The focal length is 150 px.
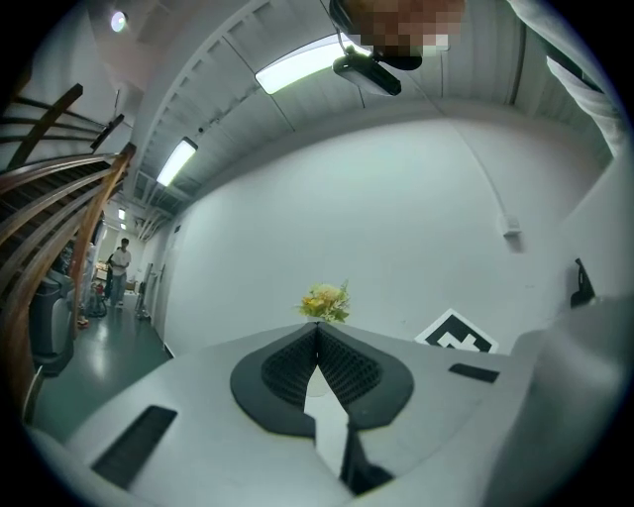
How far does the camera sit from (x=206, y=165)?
5.909ft

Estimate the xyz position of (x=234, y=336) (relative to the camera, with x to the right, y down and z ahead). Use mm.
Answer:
(-545, 569, 843)

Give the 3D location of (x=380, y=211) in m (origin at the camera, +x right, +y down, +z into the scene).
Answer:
(0.315, -0.194, 0.678)

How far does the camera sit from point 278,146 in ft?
4.43

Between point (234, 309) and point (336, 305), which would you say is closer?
point (336, 305)

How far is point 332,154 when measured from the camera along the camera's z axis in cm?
95.3

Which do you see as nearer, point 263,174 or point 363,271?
point 363,271

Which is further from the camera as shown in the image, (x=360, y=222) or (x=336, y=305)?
(x=360, y=222)

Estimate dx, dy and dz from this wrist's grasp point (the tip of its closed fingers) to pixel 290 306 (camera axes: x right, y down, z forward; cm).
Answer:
(-13.8, 23.2, 62.3)

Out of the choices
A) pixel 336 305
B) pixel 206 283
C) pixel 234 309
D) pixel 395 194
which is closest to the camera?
pixel 336 305

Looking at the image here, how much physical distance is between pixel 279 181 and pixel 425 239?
3.500 feet

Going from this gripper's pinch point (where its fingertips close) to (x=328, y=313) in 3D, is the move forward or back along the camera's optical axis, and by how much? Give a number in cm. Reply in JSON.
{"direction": "forward", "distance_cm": 28.0}

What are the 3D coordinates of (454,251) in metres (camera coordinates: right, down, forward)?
(0.566, 0.000, 0.482)

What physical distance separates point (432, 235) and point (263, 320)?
95.8 cm

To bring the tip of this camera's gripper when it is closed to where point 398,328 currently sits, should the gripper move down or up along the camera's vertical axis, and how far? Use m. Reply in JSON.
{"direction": "down", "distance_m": 0.248}

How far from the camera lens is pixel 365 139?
0.87m

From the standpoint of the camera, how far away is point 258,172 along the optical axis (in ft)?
4.38

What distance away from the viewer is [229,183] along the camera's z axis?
1.60 m

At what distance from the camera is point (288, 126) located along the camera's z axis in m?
1.29

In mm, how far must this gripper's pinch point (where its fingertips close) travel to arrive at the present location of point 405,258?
586

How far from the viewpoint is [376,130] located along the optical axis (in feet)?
2.81

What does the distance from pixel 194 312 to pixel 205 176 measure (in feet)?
7.10

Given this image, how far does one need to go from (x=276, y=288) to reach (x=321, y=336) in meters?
0.76

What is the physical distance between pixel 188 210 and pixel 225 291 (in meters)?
2.27

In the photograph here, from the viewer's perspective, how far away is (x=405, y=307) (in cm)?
51.2

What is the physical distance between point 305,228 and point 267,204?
445mm

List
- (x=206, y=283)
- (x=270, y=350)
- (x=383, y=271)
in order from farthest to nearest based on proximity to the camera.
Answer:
(x=206, y=283)
(x=383, y=271)
(x=270, y=350)
